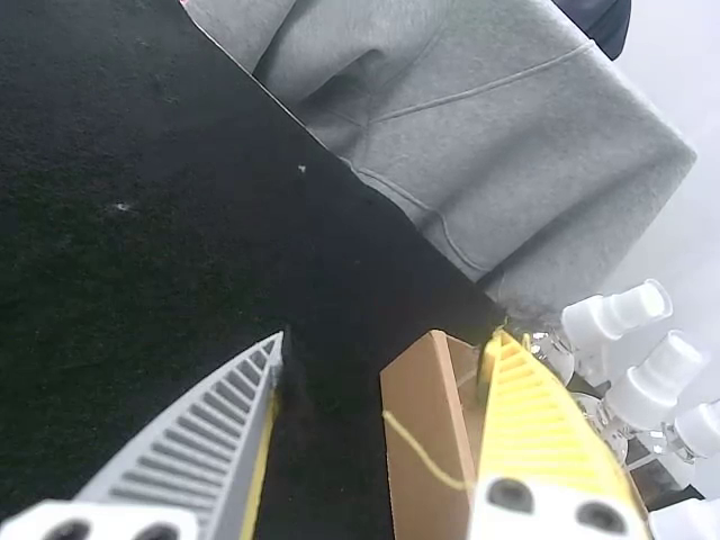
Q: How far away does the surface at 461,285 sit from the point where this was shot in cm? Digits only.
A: 46.0
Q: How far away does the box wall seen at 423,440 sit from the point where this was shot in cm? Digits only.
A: 26.3
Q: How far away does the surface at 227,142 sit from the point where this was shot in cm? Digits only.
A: 38.7
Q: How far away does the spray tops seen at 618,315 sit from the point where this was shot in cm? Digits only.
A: 23.8
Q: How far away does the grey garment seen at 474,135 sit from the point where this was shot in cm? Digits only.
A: 62.1
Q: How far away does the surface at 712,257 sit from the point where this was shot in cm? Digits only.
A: 104.8
